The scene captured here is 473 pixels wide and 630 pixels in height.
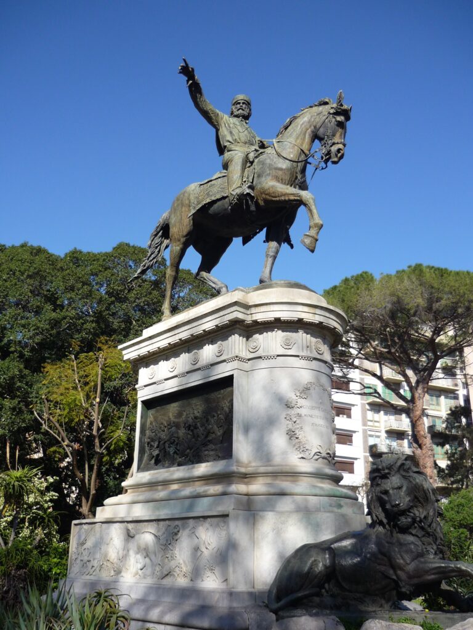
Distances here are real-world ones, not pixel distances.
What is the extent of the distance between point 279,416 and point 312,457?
2.27 feet

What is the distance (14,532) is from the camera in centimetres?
1405

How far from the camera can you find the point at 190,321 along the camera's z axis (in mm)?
9406

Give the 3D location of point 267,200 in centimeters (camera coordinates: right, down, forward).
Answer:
(50, -186, 974)

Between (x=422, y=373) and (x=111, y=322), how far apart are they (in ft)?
47.0

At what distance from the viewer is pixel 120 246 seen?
2984 cm

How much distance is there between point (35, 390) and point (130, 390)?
366cm

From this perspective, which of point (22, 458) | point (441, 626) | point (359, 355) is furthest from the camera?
point (359, 355)

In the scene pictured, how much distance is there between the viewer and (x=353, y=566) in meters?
5.88

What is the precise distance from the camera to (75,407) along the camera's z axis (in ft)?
73.1

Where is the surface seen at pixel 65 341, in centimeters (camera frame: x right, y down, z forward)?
(-743, 117, 2616)

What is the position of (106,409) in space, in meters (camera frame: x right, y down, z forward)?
(-5.06, 3.67, 23.34)

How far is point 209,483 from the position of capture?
8164 mm

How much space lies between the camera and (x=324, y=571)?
5941 millimetres

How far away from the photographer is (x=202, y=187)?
10.8 meters

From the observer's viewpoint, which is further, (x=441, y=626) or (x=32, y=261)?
(x=32, y=261)

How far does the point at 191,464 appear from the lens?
8.80 metres

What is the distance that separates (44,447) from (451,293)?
18.1m

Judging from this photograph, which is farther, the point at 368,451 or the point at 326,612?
the point at 368,451

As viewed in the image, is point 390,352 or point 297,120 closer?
point 297,120

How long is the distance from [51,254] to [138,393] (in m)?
19.5

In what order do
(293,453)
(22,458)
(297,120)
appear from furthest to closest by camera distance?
(22,458) > (297,120) > (293,453)

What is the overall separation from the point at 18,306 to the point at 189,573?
21.1 metres
